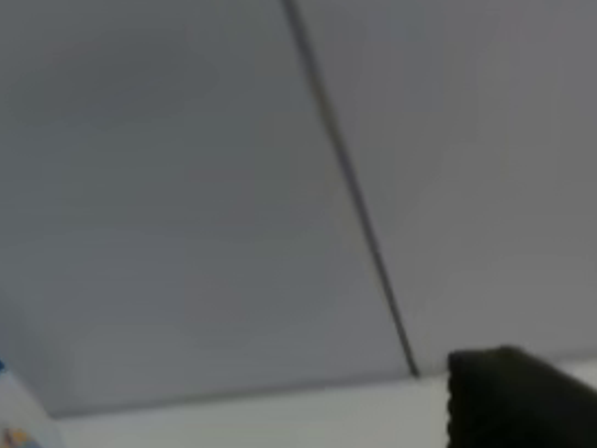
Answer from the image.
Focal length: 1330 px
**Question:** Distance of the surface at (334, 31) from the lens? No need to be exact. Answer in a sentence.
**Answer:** The surface at (334, 31) sits about 57 cm away.

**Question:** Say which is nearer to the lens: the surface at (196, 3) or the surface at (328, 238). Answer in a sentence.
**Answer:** It looks like the surface at (196, 3) is nearer.

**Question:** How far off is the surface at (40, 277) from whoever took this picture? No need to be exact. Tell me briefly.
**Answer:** Somewhere near 72 cm.

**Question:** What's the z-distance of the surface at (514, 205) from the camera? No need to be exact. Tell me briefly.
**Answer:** About 63 cm.

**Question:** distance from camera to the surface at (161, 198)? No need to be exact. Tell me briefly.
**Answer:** Roughly 66 cm from the viewpoint.

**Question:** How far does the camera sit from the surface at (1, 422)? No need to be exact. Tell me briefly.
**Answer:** 65 cm, roughly.

